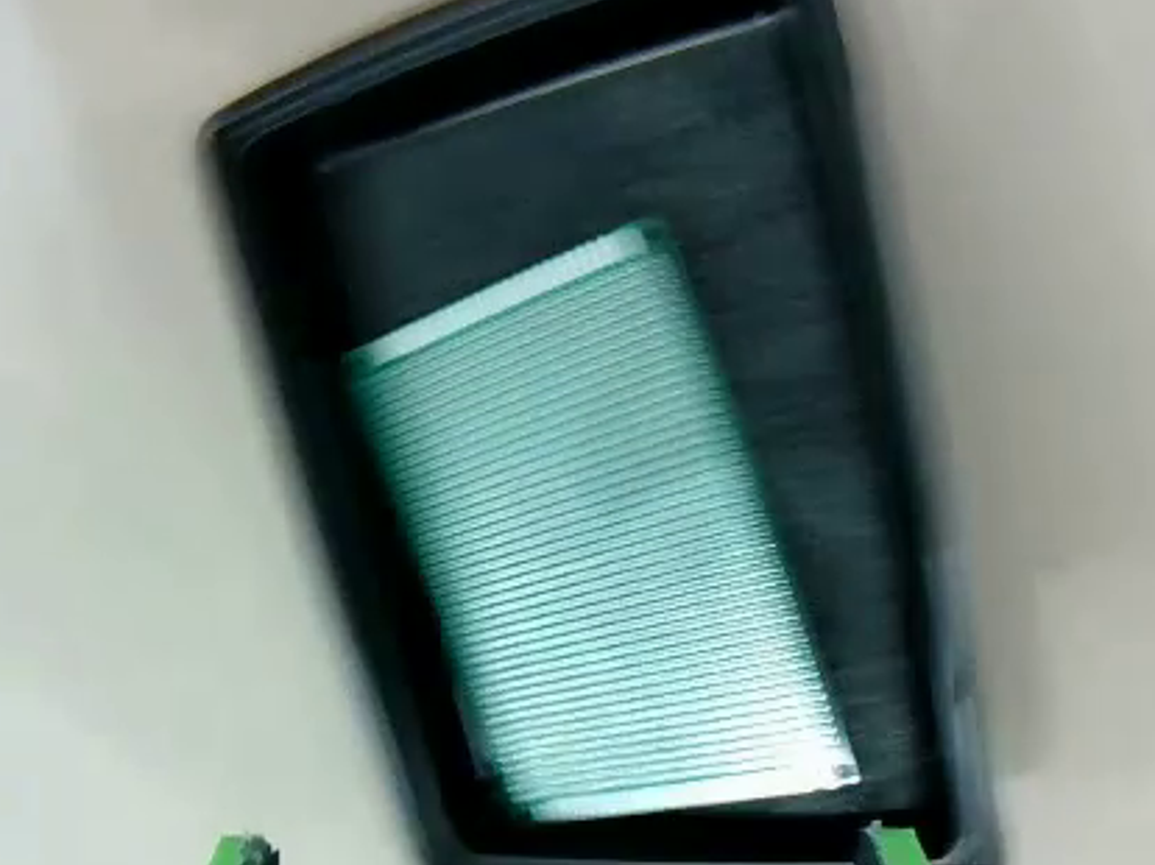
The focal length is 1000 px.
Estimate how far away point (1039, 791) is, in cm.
19.9
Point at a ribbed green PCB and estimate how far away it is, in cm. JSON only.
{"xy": [601, 528], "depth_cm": 21.1}
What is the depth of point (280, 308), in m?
0.213
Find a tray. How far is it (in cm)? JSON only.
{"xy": [319, 417], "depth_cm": 21.9}
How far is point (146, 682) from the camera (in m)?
0.314
